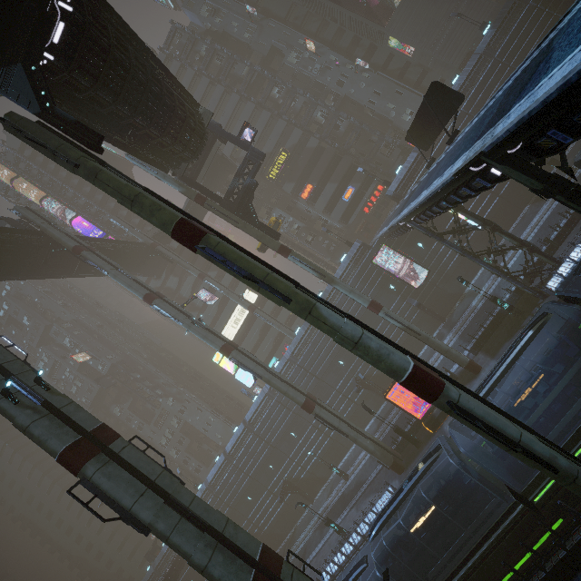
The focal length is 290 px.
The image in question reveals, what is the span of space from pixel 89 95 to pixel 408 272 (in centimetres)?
3315

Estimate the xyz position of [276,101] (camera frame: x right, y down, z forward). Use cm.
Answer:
(-236, -3180, 4881)

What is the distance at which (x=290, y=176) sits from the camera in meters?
46.5

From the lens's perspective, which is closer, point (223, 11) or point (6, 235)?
point (6, 235)

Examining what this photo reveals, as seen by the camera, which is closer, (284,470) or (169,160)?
(169,160)

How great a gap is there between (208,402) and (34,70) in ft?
194

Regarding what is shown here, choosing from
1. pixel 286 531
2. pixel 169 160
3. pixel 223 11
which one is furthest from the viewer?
pixel 223 11

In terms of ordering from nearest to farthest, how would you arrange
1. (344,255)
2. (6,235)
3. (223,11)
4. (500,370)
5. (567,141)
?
1. (567,141)
2. (500,370)
3. (6,235)
4. (344,255)
5. (223,11)

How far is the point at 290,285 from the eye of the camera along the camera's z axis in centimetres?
968

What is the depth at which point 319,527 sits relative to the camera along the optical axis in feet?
110

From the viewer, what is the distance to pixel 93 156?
11367 mm

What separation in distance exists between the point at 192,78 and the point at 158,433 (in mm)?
66906

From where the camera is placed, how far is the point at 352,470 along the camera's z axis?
112ft

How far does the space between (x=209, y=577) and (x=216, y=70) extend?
6356 cm

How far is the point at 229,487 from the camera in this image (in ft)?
139

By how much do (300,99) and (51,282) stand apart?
228 feet

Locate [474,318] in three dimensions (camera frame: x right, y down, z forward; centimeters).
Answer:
(1829, 276, 2891)

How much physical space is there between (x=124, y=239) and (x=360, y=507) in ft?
178

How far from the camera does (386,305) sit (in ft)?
119

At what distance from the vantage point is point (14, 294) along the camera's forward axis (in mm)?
64125

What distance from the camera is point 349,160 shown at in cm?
4469

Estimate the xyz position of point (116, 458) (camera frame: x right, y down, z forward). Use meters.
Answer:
(-7.42, 7.19, 12.40)
